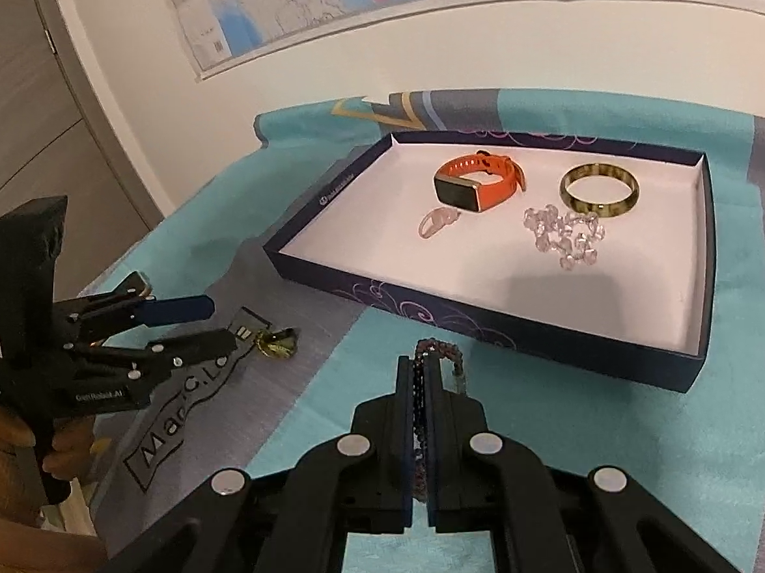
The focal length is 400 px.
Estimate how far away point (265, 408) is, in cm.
22.1
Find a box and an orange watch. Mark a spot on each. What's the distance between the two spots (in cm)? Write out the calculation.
Box: at (630, 317), depth ≈ 19.6 cm
Orange watch: at (463, 193), depth ≈ 29.4 cm
Gap in the image plane ≈ 11.7 cm
Depth gap = 29.4 - 19.6 = 9.8 cm
Straight-line distance = sqrt(gap in the image plane^2 + depth gap^2) = sqrt(11.7^2 + 9.8^2) = 15.3 cm
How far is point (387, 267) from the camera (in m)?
0.282
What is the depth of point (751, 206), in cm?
21.5
